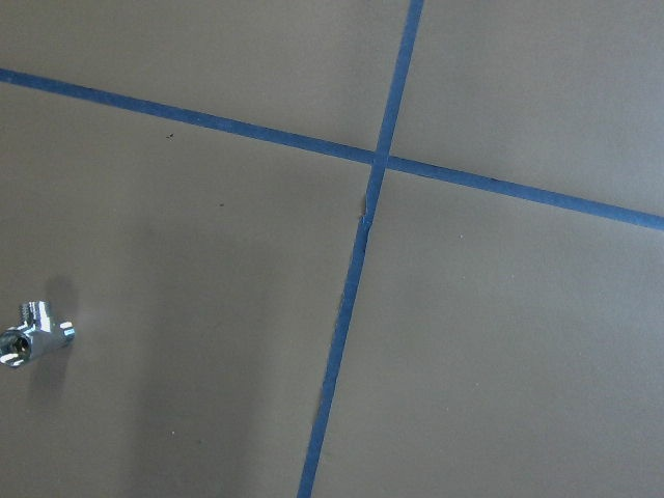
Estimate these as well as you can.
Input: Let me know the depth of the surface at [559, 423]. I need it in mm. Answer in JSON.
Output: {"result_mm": 377}
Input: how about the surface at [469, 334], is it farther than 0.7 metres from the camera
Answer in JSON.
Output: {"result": false}
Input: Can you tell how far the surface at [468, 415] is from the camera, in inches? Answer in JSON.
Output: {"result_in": 15}
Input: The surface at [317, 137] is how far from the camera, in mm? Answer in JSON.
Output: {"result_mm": 375}
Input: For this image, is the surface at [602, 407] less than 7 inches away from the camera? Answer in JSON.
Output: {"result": false}
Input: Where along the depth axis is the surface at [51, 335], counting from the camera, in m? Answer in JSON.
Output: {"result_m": 0.34}
